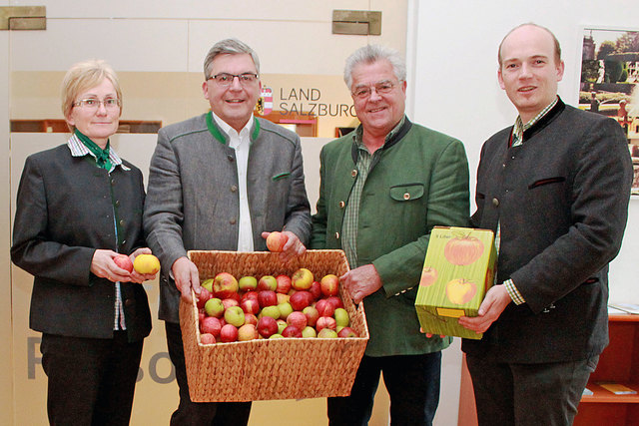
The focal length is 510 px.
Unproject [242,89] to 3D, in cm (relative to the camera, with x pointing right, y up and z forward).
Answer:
(-28, 45, 188)

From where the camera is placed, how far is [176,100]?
2.88 m

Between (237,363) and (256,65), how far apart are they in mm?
1090

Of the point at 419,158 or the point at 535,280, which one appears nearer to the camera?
the point at 535,280

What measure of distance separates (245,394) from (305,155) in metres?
1.63

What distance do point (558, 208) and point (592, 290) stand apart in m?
0.27

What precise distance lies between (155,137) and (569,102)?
2.27 meters

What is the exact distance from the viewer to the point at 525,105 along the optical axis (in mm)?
1601

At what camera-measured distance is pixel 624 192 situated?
1.45 metres

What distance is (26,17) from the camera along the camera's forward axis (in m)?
2.83

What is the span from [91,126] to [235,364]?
1.02 meters

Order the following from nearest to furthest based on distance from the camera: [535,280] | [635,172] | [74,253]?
1. [535,280]
2. [74,253]
3. [635,172]

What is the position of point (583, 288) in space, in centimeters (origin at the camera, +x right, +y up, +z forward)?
(78, -22, 152)

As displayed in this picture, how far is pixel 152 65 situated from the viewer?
286cm

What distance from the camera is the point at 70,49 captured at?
112 inches

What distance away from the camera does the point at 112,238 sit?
6.07 ft

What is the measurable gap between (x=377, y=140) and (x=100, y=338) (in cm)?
123

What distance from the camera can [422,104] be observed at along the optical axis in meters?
2.74

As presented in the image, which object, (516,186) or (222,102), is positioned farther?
(222,102)

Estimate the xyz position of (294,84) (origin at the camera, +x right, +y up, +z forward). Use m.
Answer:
(-0.14, 0.72, 2.88)

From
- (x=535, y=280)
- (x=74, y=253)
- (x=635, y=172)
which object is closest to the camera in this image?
(x=535, y=280)

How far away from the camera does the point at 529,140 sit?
1.60 meters

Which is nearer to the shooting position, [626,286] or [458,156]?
[458,156]
